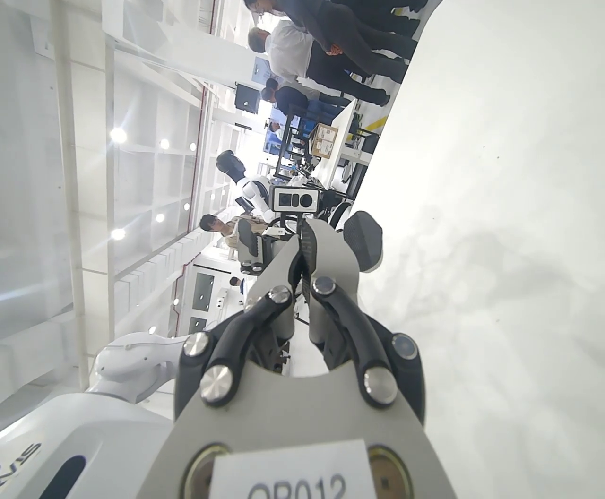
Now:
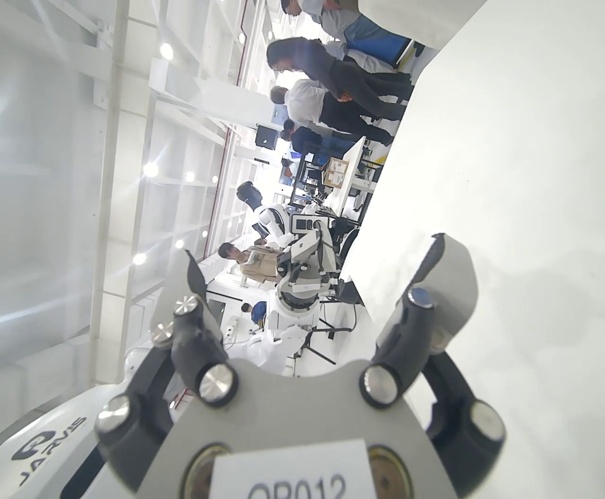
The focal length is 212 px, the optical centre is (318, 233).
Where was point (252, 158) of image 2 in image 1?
[233, 123]
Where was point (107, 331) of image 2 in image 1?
[92, 307]
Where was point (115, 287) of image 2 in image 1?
[94, 264]
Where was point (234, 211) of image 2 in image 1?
[217, 182]
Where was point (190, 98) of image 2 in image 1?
[156, 48]
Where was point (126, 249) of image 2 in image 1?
[101, 224]
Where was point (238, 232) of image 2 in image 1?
[223, 205]
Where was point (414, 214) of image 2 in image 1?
[424, 192]
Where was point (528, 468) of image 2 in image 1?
out of view
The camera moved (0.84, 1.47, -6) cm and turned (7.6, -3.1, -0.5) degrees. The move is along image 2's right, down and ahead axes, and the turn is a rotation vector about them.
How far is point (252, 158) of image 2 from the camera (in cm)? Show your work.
Same point in image 1: (233, 123)
Lens distortion: small
Without the rotation = (233, 123) rotated by (-7.6, 3.1, 0.5) degrees = (251, 158)
Disparity in x = 251 - 252 = -1 px, too small to triangulate
Depth by eye ≈ 491.8 cm
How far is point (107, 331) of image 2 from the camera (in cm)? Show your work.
Same point in image 1: (92, 307)
Lens distortion: small
Without the rotation = (92, 307) rotated by (-7.6, 3.1, 0.5) degrees = (103, 333)
Disparity in x = 103 - 107 = -4 px, too small to triangulate
Depth by eye ≈ 330.1 cm
